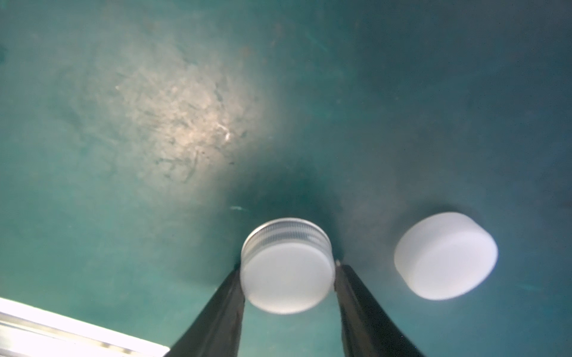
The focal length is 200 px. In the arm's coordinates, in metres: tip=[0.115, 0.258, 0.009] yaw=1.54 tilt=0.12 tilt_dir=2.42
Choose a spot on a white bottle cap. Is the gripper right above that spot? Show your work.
White bottle cap: pixel (286, 268)
Spot straight below the gripper: (287, 281)
Gap right in the picture ≈ -0.002 m
Gap up in the picture ≈ 0.019 m
Picture right, in the arm's axes = (cos(yaw), sin(yaw)) = (cos(1.54), sin(1.54)) = (0.031, 1.000)
Picture up, in the arm's axes = (-sin(yaw), cos(yaw)) = (-1.000, 0.031)
Move = gap right · picture right + gap up · picture up = -0.002 · (0.031, 1.000) + 0.019 · (-1.000, 0.031) = (-0.019, -0.001) m
Goal = tip + move = (0.115, 0.258) + (-0.019, -0.001) = (0.096, 0.257) m
Length of the move = √((-0.019)² + (-0.001)²) = 0.019 m
Lined up (within 0.02 m)? 0.019 < 0.02, so yes
